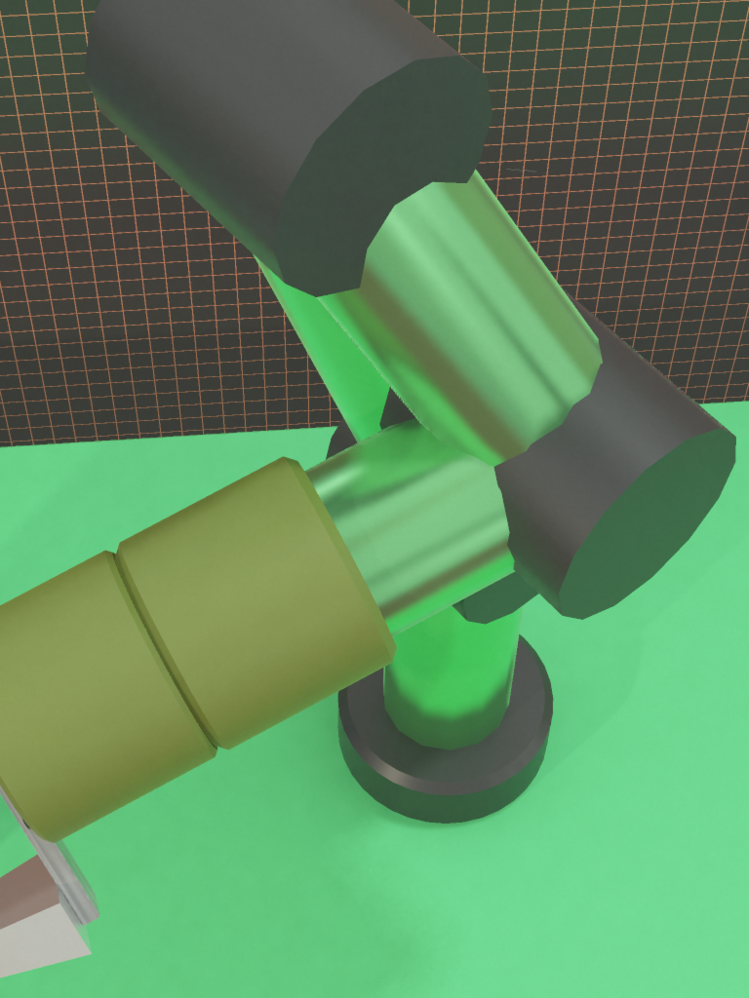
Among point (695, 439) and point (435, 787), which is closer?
point (695, 439)

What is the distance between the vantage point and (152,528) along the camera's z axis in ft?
1.914

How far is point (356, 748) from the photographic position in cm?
86.7

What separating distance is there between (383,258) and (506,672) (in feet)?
1.126

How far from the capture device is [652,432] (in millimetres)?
559

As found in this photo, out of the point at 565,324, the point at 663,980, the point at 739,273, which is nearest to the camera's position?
the point at 565,324

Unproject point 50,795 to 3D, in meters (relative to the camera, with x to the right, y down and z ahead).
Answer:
(-0.089, 0.082, 0.561)

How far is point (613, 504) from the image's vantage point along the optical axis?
55.2 centimetres

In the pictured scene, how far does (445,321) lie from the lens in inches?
21.08

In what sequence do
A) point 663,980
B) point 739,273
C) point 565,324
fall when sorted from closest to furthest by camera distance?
point 565,324 < point 663,980 < point 739,273

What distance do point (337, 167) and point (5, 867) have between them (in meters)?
0.474

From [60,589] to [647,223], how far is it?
63.1 cm

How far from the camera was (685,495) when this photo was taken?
58.6 cm

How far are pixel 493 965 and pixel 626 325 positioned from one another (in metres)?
0.474

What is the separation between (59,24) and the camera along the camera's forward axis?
97.5cm

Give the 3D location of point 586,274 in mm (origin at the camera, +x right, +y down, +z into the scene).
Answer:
(121, -128, 1161)

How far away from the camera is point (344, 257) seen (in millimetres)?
514

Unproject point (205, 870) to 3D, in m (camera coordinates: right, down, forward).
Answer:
(-0.072, 0.159, 0.868)

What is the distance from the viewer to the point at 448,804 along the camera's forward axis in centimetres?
86.3

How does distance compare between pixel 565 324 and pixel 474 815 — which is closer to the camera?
pixel 565 324

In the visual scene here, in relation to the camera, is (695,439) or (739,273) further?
(739,273)

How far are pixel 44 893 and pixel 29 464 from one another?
0.417 m

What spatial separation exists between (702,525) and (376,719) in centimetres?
20.3
